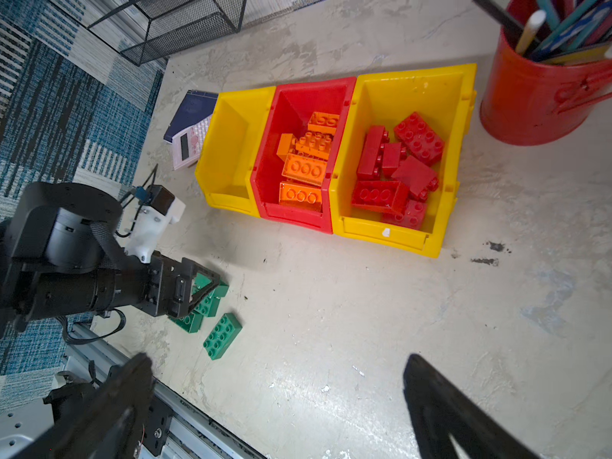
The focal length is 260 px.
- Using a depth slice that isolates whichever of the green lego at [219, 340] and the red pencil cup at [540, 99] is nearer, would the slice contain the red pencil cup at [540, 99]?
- yes
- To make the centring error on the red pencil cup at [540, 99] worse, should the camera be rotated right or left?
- left
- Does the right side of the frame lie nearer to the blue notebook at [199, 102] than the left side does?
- no
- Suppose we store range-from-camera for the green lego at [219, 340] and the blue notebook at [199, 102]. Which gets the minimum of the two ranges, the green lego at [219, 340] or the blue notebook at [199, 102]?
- the green lego
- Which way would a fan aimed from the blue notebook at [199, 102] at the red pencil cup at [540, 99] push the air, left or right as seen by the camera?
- right
